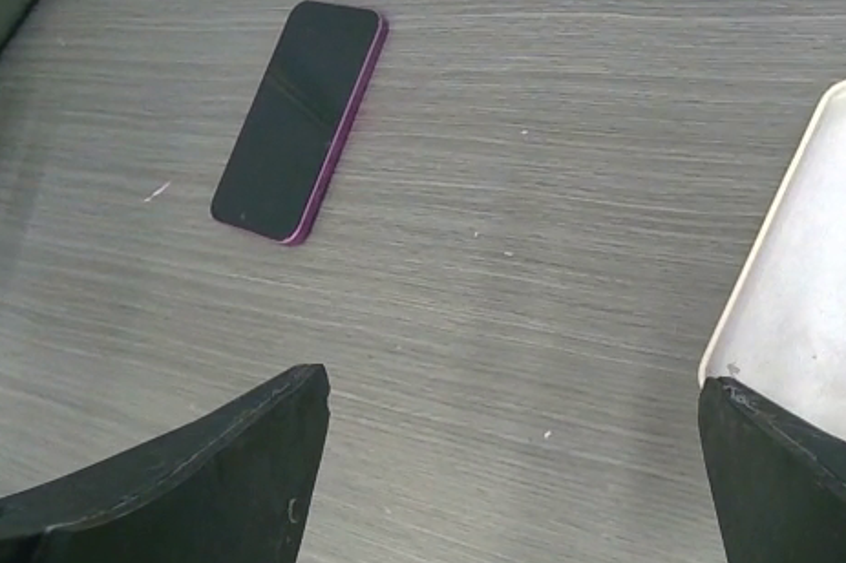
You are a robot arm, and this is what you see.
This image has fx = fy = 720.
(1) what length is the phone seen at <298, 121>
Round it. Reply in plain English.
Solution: 14 centimeters end to end.
